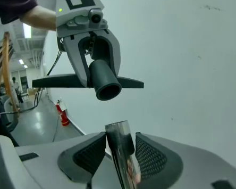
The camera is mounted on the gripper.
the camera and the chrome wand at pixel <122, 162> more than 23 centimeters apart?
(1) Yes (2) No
2
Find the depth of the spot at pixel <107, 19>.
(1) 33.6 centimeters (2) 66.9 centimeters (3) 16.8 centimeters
1
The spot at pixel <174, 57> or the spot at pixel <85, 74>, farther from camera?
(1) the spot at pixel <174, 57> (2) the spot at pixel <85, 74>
1
